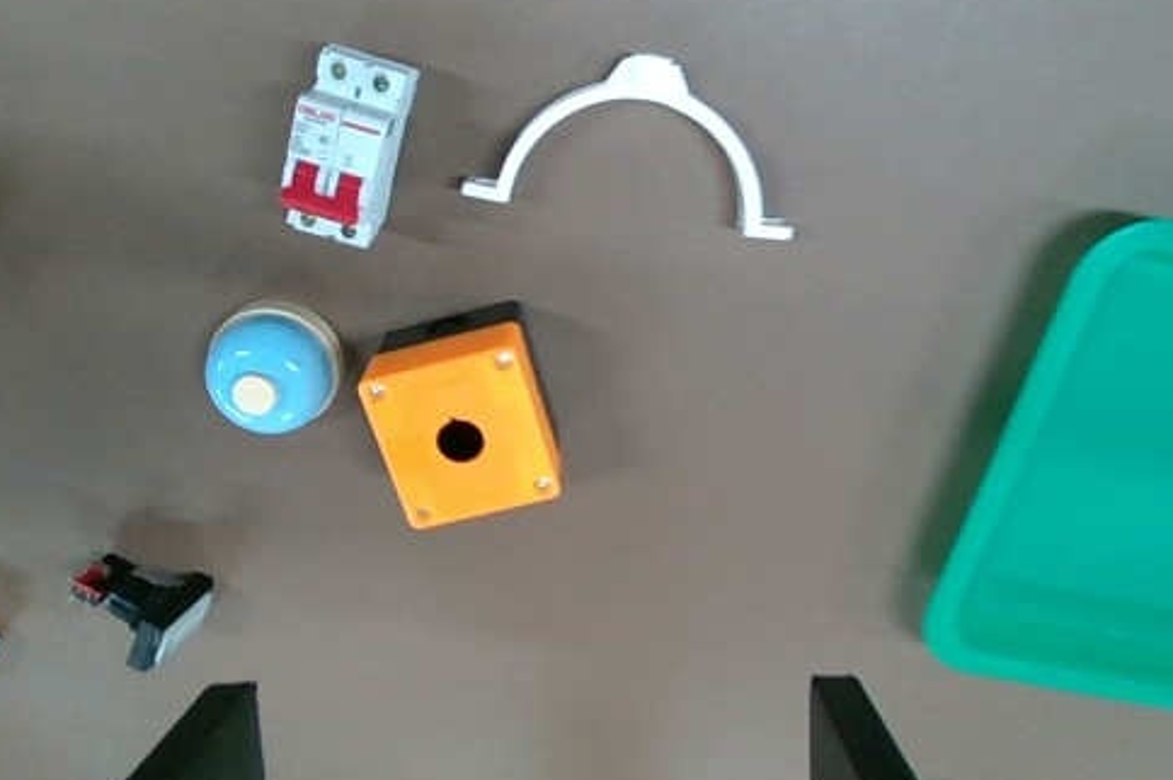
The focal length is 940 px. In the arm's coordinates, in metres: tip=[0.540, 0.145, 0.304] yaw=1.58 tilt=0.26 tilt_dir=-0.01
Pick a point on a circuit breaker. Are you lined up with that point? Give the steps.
Circuit breaker: at (352, 115)
Going straight down, the gripper lands at: (568, 244)
Error right in the image ≈ -0.080 m
Error up in the image ≈ 0.071 m
Image right, in the arm's axes = (cos(yaw), sin(yaw)) = (cos(1.58), sin(1.58)) = (-0.009, 1.000)
Image up, in the arm's axes = (-sin(yaw), cos(yaw)) = (-1.000, -0.009)
Move = error right × image right + error up × image up = -0.080 × (-0.009, 1.000) + 0.071 × (-1.000, -0.009) = (-0.070, -0.081) m
Target = tip + move = (0.540, 0.145) + (-0.070, -0.081) = (0.470, 0.064) m
Distance to move = √((-0.070)² + (-0.081)²) = 0.107 m
Lined up (within 0.02 m)? 0.107 ≥ 0.02, so no
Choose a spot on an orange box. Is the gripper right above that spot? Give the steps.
Orange box: at (454, 400)
Going straight down, the gripper lands at: (568, 244)
Error right in the image ≈ -0.049 m
Error up in the image ≈ -0.053 m
Image right, in the arm's axes = (cos(yaw), sin(yaw)) = (cos(1.58), sin(1.58)) = (-0.009, 1.000)
Image up, in the arm's axes = (-sin(yaw), cos(yaw)) = (-1.000, -0.009)
Move = error right × image right + error up × image up = -0.049 × (-0.009, 1.000) + (-0.053) × (-1.000, -0.009) = (0.053, -0.049) m
Target = tip + move = (0.540, 0.145) + (0.053, -0.049) = (0.593, 0.096) m
Distance to move = √(0.053² + (-0.049)²) = 0.072 m
Lined up (within 0.02 m)? 0.072 ≥ 0.02, so no
